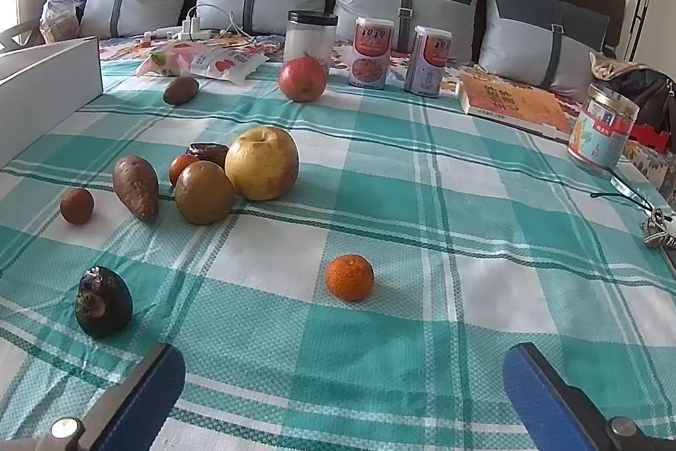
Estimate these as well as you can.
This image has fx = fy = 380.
(1) In a swap of the yellow apple and the book, is the yellow apple's trip across the image toward the right or left?
Solution: right
(2) If we cropped this photo down to only its right half, would the book still be in it?
Solution: yes
(3) If y counts upward from the bottom of the image, does min(y of the brown round fruit at (205, 190), y of the book) equal the y of the brown round fruit at (205, 190)?
Solution: yes
(4) If the yellow apple is ranked as more distant from the camera than the book, is that ranking correct or wrong?
Solution: wrong
(5) Suppose the yellow apple and the book were aligned directly in front of the lens, one behind the other. Which would be hidden, the yellow apple or the book?
Solution: the book
